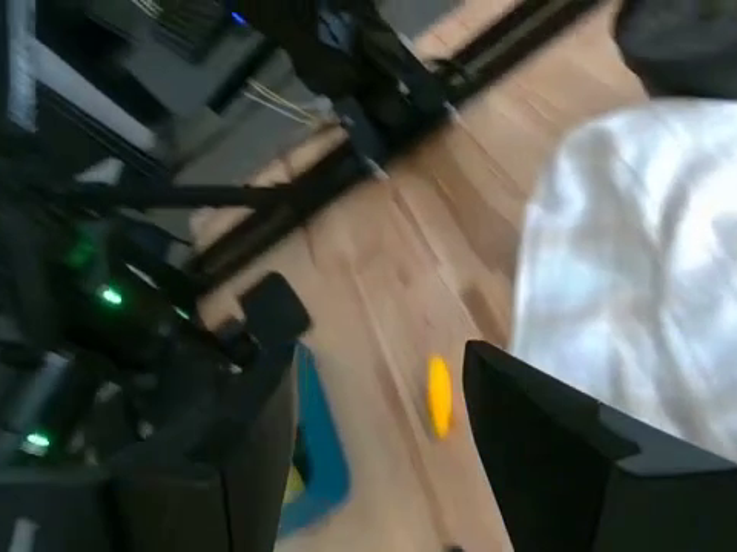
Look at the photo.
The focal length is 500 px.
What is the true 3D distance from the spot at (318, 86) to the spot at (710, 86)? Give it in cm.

My estimate is 33.6 cm.

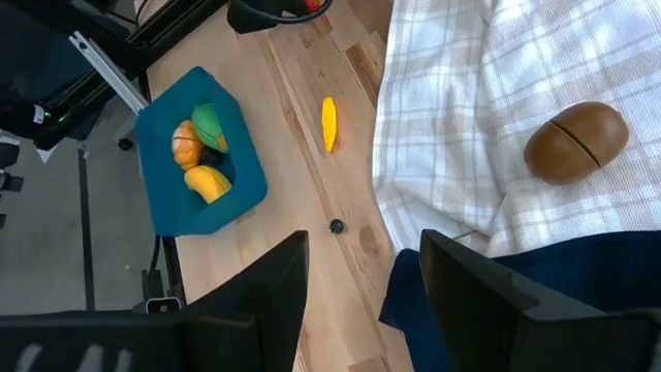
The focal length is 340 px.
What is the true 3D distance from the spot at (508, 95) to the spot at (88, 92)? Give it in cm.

My estimate is 71.0 cm.

